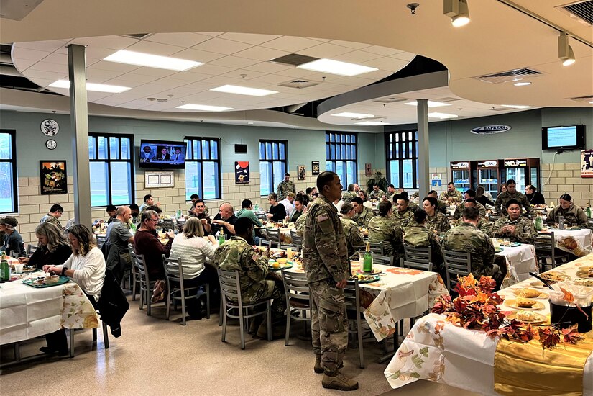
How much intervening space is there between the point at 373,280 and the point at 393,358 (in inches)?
56.7

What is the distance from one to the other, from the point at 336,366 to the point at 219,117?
10.0 meters

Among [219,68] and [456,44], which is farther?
[219,68]

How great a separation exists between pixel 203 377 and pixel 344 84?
18.9 feet

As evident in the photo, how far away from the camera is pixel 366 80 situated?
7938 millimetres

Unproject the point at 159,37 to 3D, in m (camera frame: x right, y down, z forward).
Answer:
(-1.53, -1.79, 5.22)

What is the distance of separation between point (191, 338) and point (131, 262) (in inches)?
85.6

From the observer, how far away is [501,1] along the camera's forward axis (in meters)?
3.42

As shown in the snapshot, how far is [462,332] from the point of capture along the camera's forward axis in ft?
7.75

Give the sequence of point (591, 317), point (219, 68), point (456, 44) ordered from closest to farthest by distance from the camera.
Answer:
point (591, 317)
point (456, 44)
point (219, 68)

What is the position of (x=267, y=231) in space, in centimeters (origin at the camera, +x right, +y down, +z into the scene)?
(-50, 57, 794)

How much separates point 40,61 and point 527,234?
693 centimetres

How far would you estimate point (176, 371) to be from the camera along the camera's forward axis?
4109 mm

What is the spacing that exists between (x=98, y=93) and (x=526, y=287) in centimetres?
815

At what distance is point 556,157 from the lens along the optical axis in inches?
527

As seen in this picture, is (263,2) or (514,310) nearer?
(514,310)

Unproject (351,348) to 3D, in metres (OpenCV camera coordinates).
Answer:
(0.53, 1.45, 4.50)

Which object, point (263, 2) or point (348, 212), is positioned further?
point (348, 212)

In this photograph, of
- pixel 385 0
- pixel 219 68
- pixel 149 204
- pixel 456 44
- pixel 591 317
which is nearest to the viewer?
pixel 591 317

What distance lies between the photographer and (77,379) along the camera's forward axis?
4.01 metres

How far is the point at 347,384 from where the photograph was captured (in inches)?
143

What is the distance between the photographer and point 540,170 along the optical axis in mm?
13836

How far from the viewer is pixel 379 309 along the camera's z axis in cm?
383
